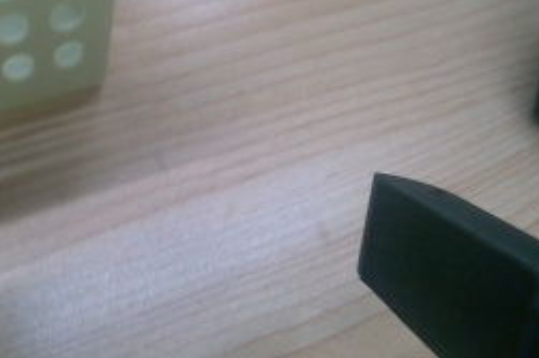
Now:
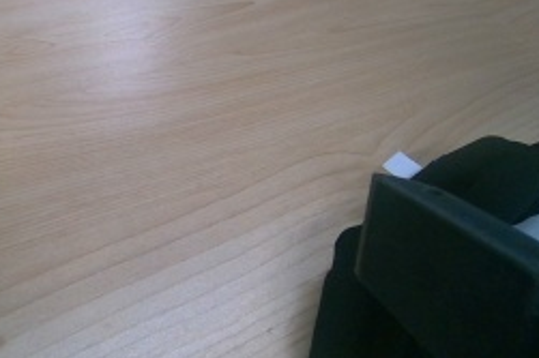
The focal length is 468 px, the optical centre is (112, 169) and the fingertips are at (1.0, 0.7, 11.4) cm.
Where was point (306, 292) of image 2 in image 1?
[526, 45]
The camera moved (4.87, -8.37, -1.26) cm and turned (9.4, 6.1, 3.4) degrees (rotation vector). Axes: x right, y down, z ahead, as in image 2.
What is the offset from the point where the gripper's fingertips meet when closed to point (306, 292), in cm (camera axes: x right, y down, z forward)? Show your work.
In image 1: (526, 45)
Lens distortion: small
With the camera's turn undone = (526, 45) rotated by (-9.4, -6.1, -3.4) degrees = (429, 111)
Parallax in y = 111 - 292 = -181 px
Pixels from centre = 111 - 169 = -58 px
Depth = (focal length × move down - pixels from centre × move ahead) / parallax = (468 × (-8.37) - (-58) × (-1.26)) / (-181) = (-3917.16 - 73.08) / (-181) = -3990.24 / (-181) = 22.0 cm
Right of the camera = (x - centre x) × depth / focal length = (306 - 112) × 22.0 / 468 = 9.1 cm
Down from the camera = (y - centre y) × depth / focal length = (292 - 169) × 22.0 / 468 = 5.8 cm
From the fingertips = (right, down, depth) - fingertips = (9.1, 5.8, 22.0) - (1.0, 0.7, 11.4) = (8.1, 5.1, 10.6) cm
Would closing now pinch that exact spot? no
